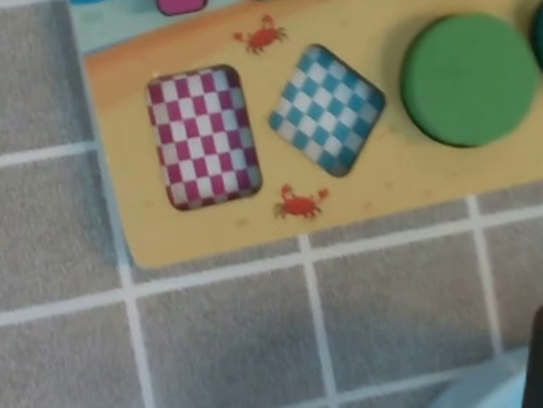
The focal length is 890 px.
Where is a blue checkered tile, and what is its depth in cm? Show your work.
Position in the image: (327, 111)
Endpoints: (304, 153), (350, 70)
Apparent size = sqrt((350 - 304)^2 + (153 - 70)^2) = 95 px
Physical size ≈ 2.5 cm
Depth = focal length * physical size / apparent size = 890 * 2.5 / 95 = 23.4 cm
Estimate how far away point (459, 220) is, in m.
0.25
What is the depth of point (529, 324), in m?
0.25
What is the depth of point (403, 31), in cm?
24.2
